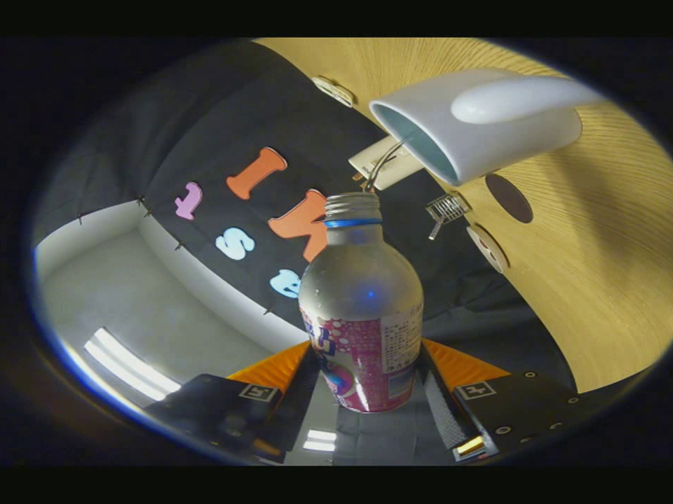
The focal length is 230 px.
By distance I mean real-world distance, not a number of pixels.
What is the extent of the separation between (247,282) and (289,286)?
0.871 ft

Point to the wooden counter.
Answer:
(606, 280)

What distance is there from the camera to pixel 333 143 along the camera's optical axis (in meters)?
0.779

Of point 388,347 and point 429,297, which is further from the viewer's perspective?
point 429,297

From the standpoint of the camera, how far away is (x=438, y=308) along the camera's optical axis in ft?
4.190

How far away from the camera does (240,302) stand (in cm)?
148.0

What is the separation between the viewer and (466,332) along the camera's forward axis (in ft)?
3.583

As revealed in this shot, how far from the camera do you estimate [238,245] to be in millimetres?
1101

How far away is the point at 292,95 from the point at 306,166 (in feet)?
1.163

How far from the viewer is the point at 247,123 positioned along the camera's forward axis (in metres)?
0.735

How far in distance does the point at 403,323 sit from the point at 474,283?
129.1 cm

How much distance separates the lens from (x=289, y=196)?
36.47 inches

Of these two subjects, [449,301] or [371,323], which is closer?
[371,323]

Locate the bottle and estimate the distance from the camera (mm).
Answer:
(361,307), 92 mm

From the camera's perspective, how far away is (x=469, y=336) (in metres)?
1.063

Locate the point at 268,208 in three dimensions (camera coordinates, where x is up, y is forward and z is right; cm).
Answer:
(22.1, 96.7, -30.3)

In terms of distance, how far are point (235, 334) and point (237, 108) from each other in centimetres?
180.4

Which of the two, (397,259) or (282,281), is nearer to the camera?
(397,259)

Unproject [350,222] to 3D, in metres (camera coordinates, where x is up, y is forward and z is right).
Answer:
(0.015, 0.102, 0.006)
